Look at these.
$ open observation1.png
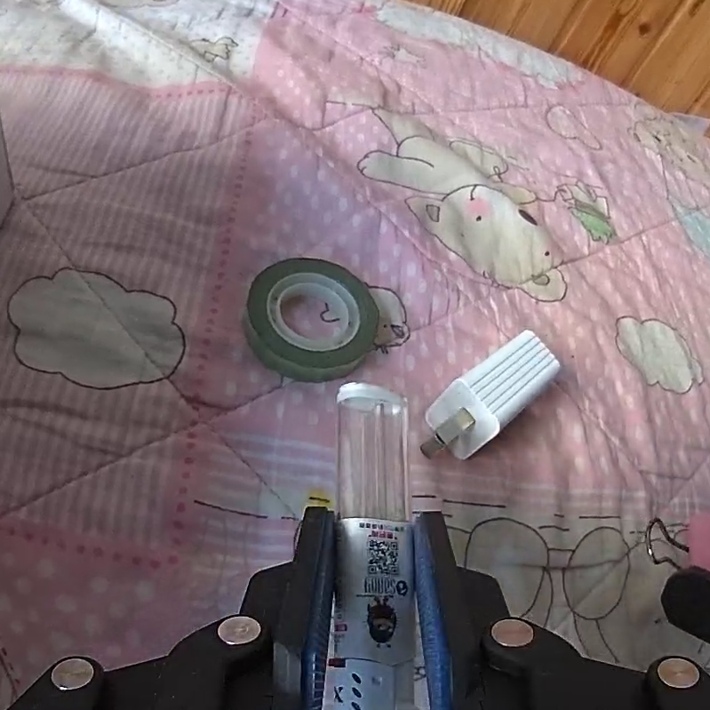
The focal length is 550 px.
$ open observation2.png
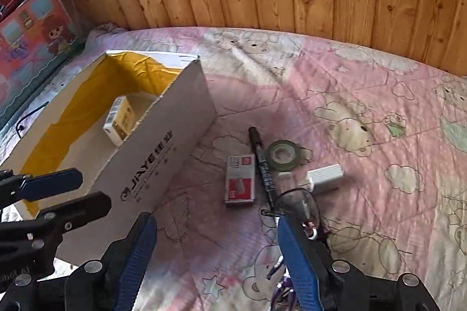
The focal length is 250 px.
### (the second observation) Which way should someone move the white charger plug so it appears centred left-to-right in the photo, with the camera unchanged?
left

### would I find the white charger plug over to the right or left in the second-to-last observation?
right

